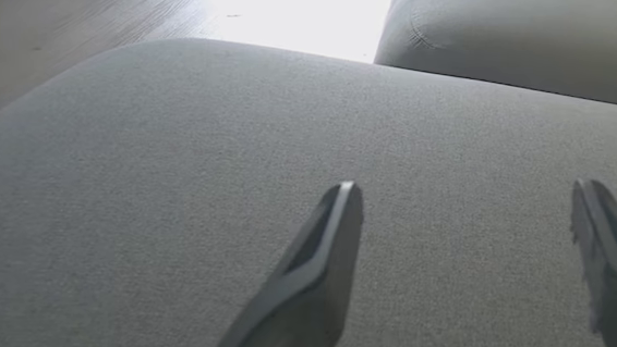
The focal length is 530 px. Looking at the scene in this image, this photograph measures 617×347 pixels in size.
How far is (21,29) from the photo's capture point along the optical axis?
4.284ft

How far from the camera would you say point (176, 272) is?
0.257 meters

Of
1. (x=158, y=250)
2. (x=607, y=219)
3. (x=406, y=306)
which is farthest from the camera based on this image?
(x=158, y=250)

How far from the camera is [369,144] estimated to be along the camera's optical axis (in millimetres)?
342

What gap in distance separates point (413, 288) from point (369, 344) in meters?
0.036

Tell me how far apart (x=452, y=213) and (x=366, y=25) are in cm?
132.4

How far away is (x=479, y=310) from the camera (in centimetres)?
23.2

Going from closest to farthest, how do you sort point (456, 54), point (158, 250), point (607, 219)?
point (607, 219), point (158, 250), point (456, 54)

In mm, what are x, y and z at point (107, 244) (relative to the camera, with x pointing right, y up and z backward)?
(-87, -31, -273)

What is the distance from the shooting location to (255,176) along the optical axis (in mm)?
313

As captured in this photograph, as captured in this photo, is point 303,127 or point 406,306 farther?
point 303,127

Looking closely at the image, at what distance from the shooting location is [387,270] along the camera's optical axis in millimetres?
253

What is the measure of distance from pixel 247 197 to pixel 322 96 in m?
0.128

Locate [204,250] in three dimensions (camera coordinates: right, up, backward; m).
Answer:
(-0.045, -0.035, -0.268)

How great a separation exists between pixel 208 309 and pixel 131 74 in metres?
0.244

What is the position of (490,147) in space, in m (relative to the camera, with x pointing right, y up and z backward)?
(0.120, 0.017, -0.343)

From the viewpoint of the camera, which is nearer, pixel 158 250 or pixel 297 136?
pixel 158 250

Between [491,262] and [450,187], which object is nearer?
[491,262]

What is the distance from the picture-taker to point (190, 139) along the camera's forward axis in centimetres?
34.5

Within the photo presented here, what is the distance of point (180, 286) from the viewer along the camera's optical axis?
0.250 meters

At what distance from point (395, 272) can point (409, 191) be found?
63 millimetres

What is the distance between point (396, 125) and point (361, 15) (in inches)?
51.57

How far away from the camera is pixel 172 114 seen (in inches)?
14.63
